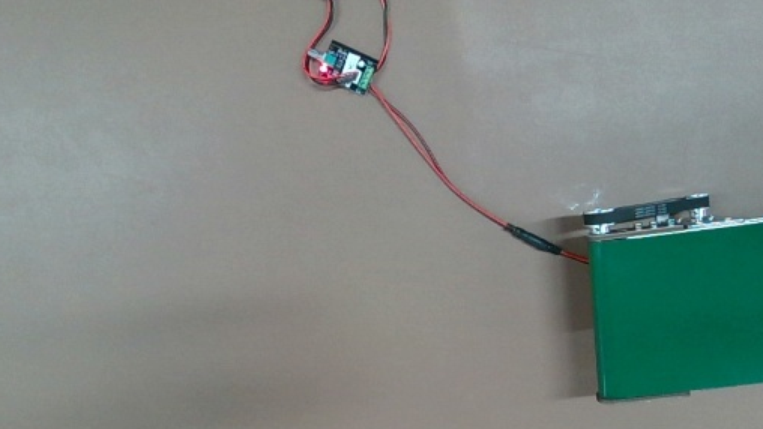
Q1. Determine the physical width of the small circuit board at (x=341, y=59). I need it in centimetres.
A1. 3.5 cm, roughly.

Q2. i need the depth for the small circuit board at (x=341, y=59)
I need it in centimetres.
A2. Approximately 54.6 cm.

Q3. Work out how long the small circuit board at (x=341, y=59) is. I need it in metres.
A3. I'd say 0.051 m.

